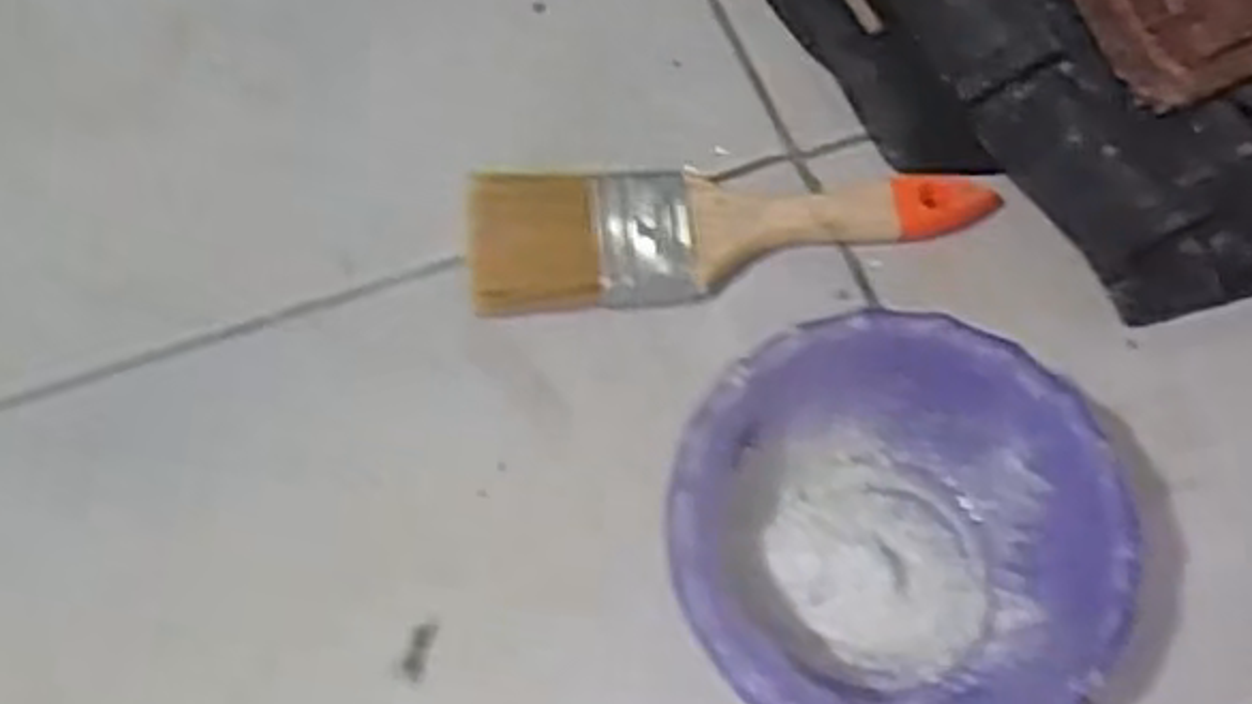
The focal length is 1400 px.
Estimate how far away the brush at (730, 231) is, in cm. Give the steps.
Edges: (465, 207), (999, 207)
Real size across the view ≈ 18.7 cm
Apparent size = 999 − 465 = 534 px
Depth = focal length × real size ÷ apparent size = 1400 × 18.7 ÷ 534 = 49.0 cm
